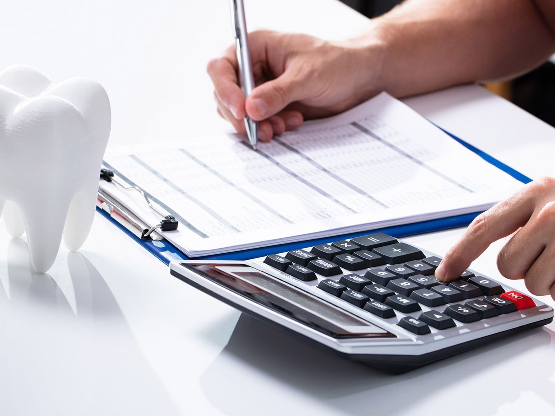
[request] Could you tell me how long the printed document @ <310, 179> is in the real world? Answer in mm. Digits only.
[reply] 294
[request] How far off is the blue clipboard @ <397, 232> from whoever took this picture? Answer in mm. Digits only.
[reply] 796
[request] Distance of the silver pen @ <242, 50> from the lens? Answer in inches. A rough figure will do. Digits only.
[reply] 37
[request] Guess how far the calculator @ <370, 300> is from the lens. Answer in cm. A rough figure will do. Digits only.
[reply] 67
